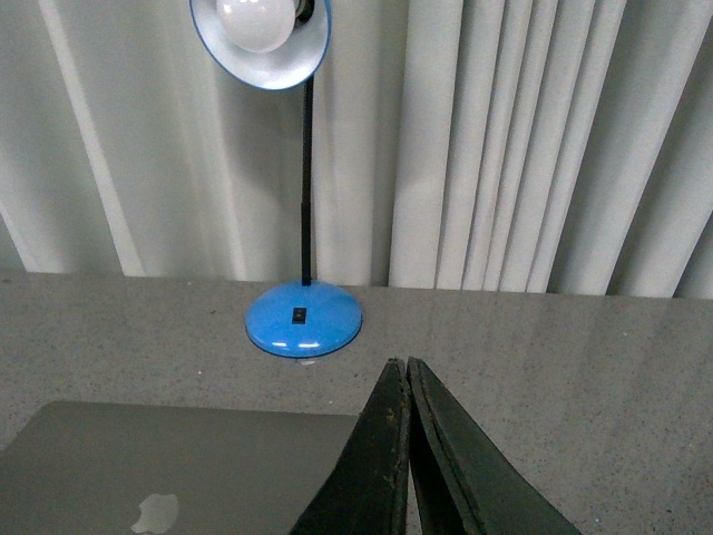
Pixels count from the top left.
[request] Give the depth of point x=679, y=87 relative to the camera. [cm] Round it.
[reply] 46
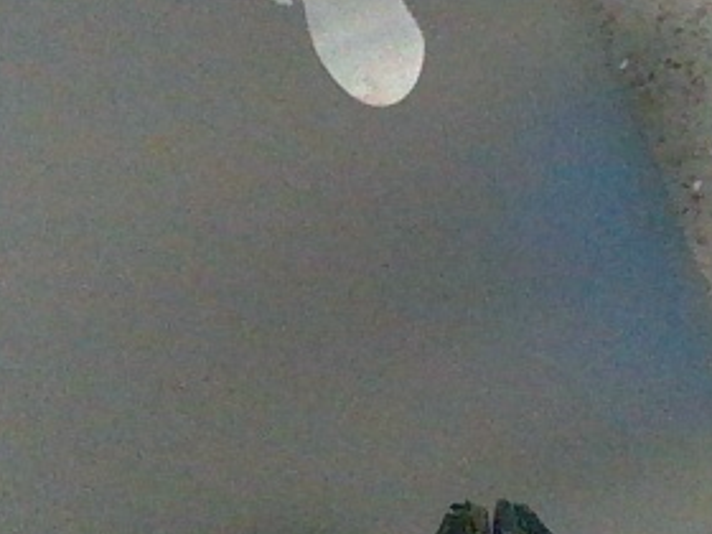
[request] Give the depth of point x=237, y=502 relative to the camera. [cm] Round it.
[reply] 10
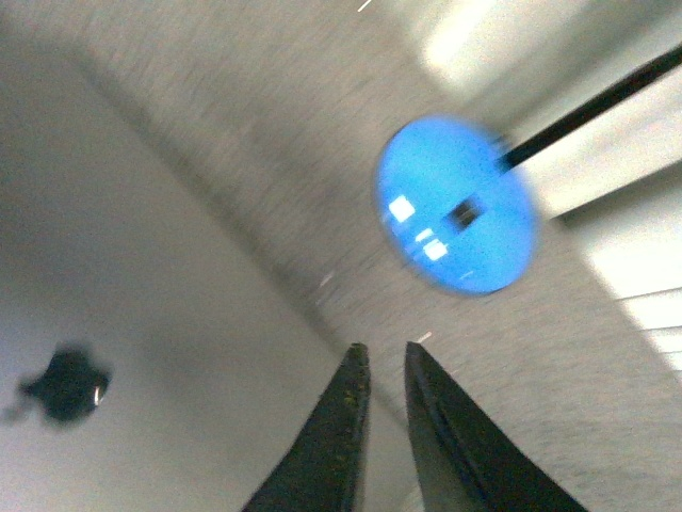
[request] Give the depth of point x=63, y=462 relative to the camera. [cm] Round it.
[reply] 17
